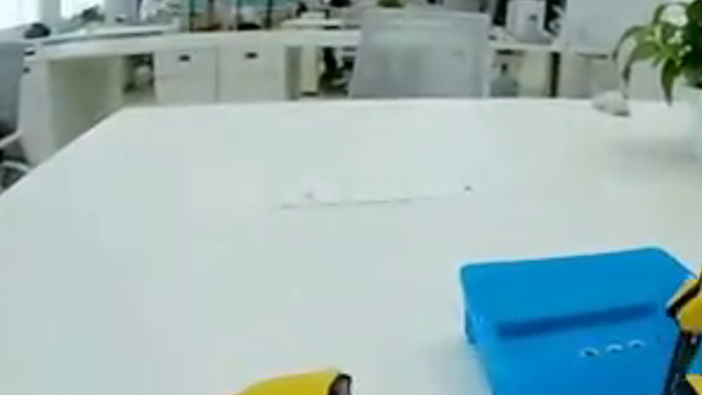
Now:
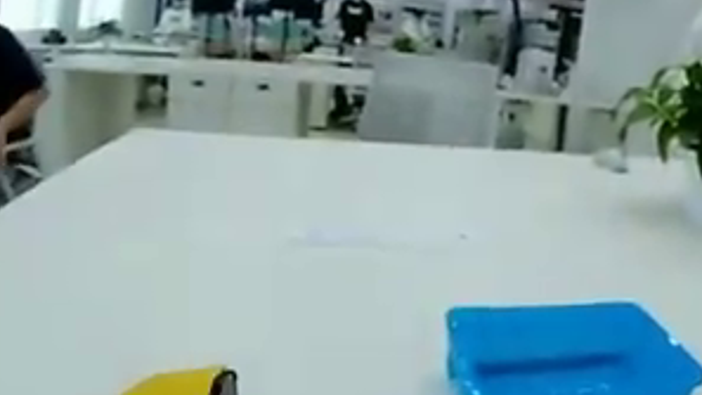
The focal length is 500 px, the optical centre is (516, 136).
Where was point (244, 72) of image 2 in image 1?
[231, 42]
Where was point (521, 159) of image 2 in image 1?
[519, 107]
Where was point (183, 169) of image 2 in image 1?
[172, 143]
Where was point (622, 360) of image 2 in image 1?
[654, 312]
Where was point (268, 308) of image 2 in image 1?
[267, 281]
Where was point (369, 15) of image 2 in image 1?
out of view
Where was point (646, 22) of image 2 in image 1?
out of view
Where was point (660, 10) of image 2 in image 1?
out of view
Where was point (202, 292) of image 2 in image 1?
[196, 270]
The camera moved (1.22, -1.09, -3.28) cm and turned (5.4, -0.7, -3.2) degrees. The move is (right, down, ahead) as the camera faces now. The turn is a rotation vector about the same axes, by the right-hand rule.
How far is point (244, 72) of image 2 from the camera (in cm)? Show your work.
Match in image 1: (231, 42)
Lens distortion: too large to triangulate
Depth ~ 237.8 cm
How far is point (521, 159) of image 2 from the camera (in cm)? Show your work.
Match in image 1: (519, 107)
Lens distortion: small
With the camera's turn undone = (519, 107) rotated by (-5.4, 0.7, 3.2) degrees = (525, 155)
Shift in x = 525 - 521 = 4 px, too small to triangulate
Depth ~ 117.1 cm
